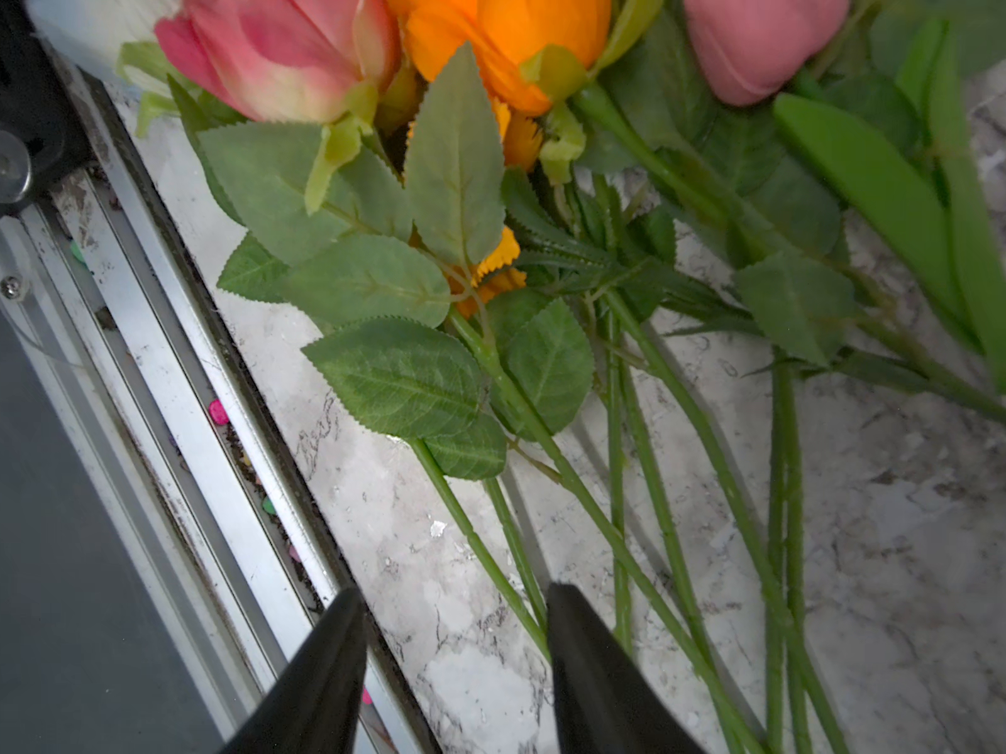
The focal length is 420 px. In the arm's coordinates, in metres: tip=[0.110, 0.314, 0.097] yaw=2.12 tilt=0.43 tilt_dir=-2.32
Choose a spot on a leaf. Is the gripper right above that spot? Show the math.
Leaf: pixel (403, 375)
Going straight down, the gripper lands at: (474, 485)
Gap right in the image ≈ -0.022 m
Gap up in the image ≈ 0.048 m
Image right, in the arm's axes = (cos(yaw), sin(yaw)) = (cos(2.12), sin(2.12)) = (-0.522, 0.853)
Image up, in the arm's axes = (-sin(yaw), cos(yaw)) = (-0.853, -0.522)
Move = gap right · image right + gap up · image up = -0.022 · (-0.522, 0.853) + 0.048 · (-0.853, -0.522) = (-0.029, -0.044) m
New position = tip + move = (0.110, 0.314) + (-0.029, -0.044) = (0.081, 0.270) m
Distance to move = √((-0.029)² + (-0.044)²) = 0.053 m
Lined up (within 0.02 m)? 0.053 ≥ 0.02, so no
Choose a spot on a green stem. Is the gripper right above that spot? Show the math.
Green stem: pixel (428, 462)
Going straight down, the gripper lands at: (474, 485)
Gap right in the image ≈ -0.016 m
Gap up in the image ≈ 0.016 m
Image right, in the arm's axes = (cos(yaw), sin(yaw)) = (cos(2.12), sin(2.12)) = (-0.522, 0.853)
Image up, in the arm's axes = (-sin(yaw), cos(yaw)) = (-0.853, -0.522)
Move = gap right · image right + gap up · image up = -0.016 · (-0.522, 0.853) + 0.016 · (-0.853, -0.522) = (-0.005, -0.022) m
New position = tip + move = (0.110, 0.314) + (-0.005, -0.022) = (0.105, 0.292) m
Distance to move = √((-0.005)² + (-0.022)²) = 0.023 m
Lined up (within 0.02 m)? 0.023 ≥ 0.02, so no
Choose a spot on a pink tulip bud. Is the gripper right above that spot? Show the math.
Pink tulip bud: pixel (281, 56)
Going straight down, the gripper lands at: (474, 485)
Gap right in the image ≈ -0.045 m
Gap up in the image ≈ 0.124 m
Image right, in the arm's axes = (cos(yaw), sin(yaw)) = (cos(2.12), sin(2.12)) = (-0.522, 0.853)
Image up, in the arm's axes = (-sin(yaw), cos(yaw)) = (-0.853, -0.522)
Move = gap right · image right + gap up · image up = -0.045 · (-0.522, 0.853) + 0.124 · (-0.853, -0.522) = (-0.082, -0.103) m
New position = tip + move = (0.110, 0.314) + (-0.082, -0.103) = (0.028, 0.211) m
Distance to move = √((-0.082)² + (-0.103)²) = 0.132 m
Lined up (within 0.02 m)? 0.132 ≥ 0.02, so no
